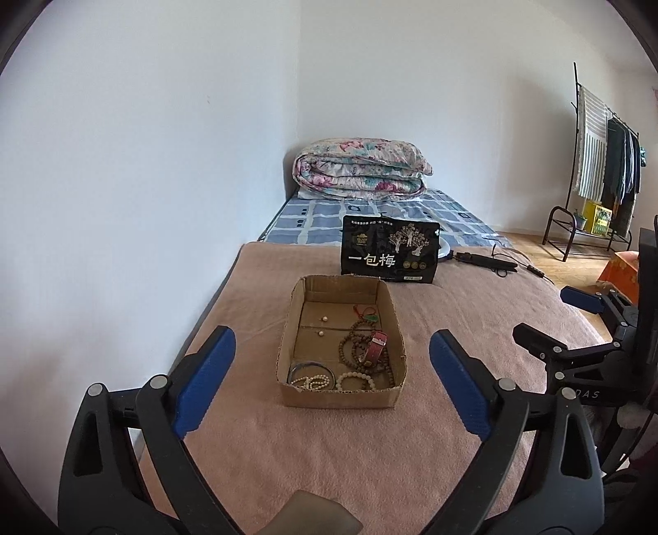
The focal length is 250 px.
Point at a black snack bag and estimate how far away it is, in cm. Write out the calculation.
Pixel: (385, 247)
Endpoints: (342, 243), (437, 254)
Apparent size = sqrt((437 - 342)**2 + (254 - 243)**2) = 96 px
True size ~ 23.3 cm
Distance from the camera = focal length * true size / apparent size = 250 * 23.3 / 96 = 60.7 cm
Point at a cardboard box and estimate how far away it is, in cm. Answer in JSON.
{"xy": [318, 296], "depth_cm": 52.2}
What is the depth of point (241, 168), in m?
0.682
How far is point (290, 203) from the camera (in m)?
1.266
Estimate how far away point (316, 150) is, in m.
1.186
